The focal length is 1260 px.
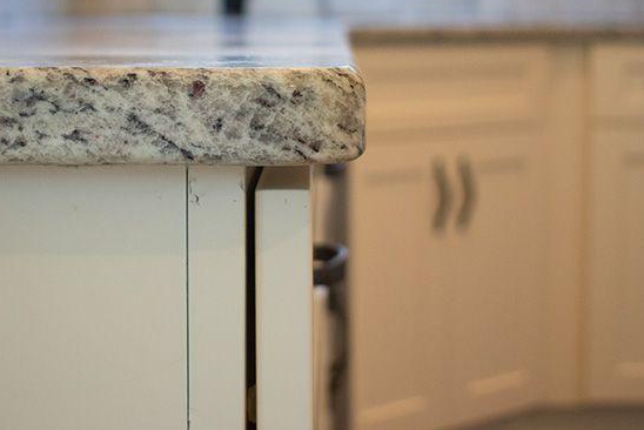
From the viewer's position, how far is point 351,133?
521 millimetres

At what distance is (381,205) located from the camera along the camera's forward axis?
7.67 ft

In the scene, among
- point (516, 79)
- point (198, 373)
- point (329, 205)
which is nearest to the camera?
point (198, 373)

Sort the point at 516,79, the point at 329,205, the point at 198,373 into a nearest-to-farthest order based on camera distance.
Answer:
the point at 198,373, the point at 329,205, the point at 516,79

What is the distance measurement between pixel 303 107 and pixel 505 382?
2137 mm

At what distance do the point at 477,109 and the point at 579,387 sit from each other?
2.17ft

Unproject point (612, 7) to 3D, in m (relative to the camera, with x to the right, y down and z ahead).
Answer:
(0.75, -0.53, 3.25)

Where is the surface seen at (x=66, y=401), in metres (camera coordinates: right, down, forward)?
(-0.11, 0.08, 0.56)

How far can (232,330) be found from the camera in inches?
21.7

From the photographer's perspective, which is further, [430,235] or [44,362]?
[430,235]

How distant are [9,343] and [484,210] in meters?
1.99

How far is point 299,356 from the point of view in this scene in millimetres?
552

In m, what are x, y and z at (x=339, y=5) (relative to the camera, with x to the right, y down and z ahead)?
(0.04, -0.54, 3.21)

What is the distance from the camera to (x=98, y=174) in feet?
1.77

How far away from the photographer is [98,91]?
1.65 feet

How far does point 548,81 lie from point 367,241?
555mm

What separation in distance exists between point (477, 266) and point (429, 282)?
0.12 metres

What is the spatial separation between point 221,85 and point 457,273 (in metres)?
1.99

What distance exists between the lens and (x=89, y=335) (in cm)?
55

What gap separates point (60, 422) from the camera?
560 millimetres

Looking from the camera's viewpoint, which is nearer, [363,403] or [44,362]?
[44,362]

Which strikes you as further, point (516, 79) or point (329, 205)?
point (516, 79)

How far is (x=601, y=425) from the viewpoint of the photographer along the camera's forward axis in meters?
2.76
